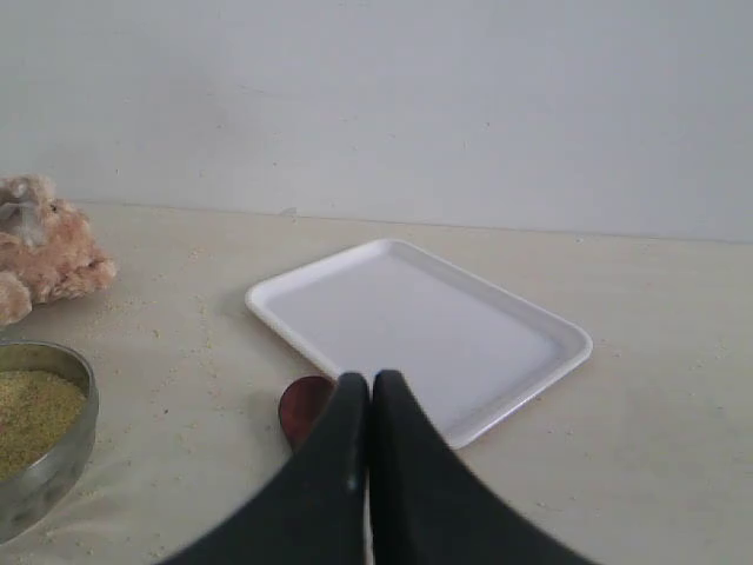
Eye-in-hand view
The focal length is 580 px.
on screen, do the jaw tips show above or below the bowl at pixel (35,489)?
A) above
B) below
A
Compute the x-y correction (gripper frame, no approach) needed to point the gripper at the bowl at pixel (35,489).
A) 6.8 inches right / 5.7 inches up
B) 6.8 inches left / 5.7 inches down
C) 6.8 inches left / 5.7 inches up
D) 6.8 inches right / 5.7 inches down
B
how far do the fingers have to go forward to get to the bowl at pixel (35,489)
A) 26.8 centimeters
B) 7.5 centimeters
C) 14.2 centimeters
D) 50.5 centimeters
C
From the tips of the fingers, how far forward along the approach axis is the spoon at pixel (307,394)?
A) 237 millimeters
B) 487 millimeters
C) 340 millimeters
A
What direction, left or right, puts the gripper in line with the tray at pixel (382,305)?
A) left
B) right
B
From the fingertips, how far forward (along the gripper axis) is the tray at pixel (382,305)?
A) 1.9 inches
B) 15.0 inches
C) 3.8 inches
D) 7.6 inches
B
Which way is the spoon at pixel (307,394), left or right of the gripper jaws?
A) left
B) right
A
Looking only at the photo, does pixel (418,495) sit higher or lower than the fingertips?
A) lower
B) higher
A
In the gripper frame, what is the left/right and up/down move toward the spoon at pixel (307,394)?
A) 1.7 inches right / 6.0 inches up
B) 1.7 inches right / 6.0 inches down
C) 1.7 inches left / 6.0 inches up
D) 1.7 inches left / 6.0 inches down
D
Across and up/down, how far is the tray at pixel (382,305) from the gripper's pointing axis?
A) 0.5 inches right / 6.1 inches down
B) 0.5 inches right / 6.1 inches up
A
